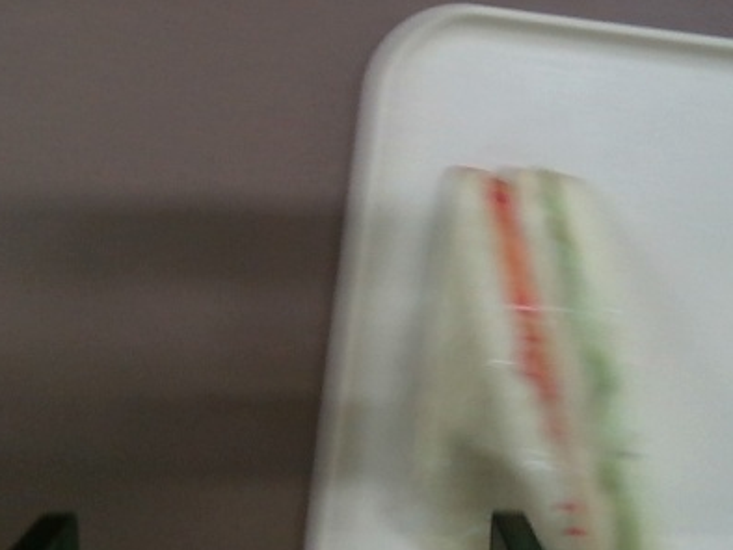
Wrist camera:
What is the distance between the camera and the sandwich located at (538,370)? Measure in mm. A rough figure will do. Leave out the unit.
220
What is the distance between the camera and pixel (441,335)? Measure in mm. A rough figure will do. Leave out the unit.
276
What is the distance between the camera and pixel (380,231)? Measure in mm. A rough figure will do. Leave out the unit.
277
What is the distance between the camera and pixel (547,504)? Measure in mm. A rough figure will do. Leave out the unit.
197
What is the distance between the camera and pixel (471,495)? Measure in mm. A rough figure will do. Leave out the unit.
253
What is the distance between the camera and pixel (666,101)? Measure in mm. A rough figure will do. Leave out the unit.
260
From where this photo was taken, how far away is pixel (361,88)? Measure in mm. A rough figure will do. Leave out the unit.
270
